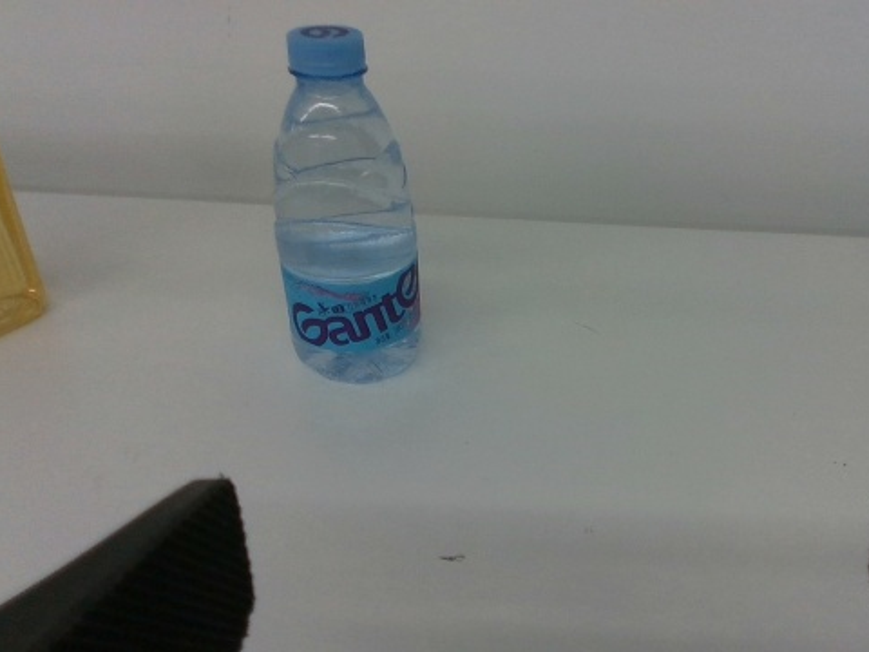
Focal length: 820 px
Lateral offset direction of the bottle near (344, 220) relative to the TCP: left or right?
left

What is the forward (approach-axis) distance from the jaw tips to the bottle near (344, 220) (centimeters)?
around 26.0 centimetres

